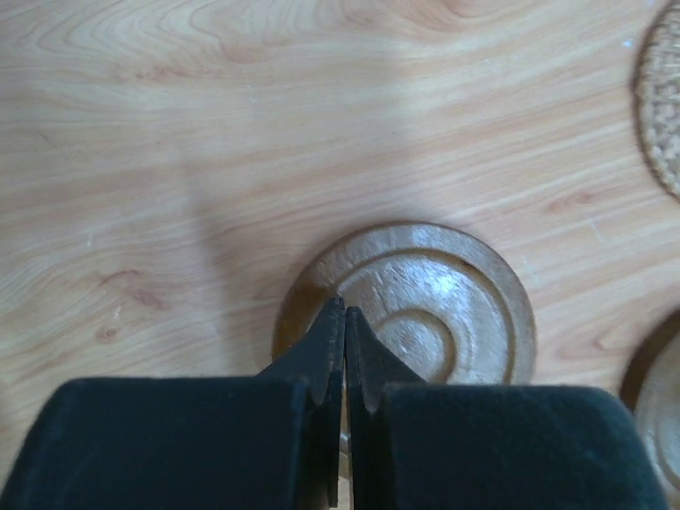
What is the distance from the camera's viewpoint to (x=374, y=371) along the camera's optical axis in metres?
0.08

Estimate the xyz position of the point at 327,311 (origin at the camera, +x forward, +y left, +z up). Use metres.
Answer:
(0.128, 0.006, -0.016)

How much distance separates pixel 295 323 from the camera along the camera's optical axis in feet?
0.53

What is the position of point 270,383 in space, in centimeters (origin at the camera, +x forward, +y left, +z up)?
(3.4, 0.6, -1.0)

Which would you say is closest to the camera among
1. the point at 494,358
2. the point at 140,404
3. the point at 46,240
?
the point at 140,404

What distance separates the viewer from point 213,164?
152mm

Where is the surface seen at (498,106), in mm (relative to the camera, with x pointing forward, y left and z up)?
(168, -62, 62)

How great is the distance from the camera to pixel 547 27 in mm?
167

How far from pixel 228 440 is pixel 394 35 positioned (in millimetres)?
163

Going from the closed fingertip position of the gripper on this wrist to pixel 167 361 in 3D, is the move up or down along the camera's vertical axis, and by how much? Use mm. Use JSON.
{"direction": "down", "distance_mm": 21}

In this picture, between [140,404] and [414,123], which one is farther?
[414,123]

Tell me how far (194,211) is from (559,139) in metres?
0.15

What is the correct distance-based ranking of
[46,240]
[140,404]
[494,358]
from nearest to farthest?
[140,404], [46,240], [494,358]

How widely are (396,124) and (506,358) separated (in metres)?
0.11

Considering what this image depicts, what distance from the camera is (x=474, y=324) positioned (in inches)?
6.72

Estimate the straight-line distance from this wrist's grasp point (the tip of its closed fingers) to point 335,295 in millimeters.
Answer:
13

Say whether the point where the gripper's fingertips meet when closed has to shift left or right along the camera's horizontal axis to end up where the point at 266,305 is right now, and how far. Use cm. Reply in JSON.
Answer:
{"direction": "left", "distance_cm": 3.1}

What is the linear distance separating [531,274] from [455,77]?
89mm

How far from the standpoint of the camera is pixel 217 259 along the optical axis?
0.515 feet

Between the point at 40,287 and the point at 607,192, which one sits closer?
the point at 40,287

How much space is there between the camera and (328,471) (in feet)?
0.21

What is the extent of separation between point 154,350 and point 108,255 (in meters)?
0.04

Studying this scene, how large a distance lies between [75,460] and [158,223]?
0.439 ft

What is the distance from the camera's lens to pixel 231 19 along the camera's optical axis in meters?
0.15

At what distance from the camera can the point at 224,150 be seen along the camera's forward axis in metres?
0.15

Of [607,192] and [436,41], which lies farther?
[607,192]

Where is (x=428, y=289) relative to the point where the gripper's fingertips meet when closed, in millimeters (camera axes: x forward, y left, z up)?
(16, -33, 6)
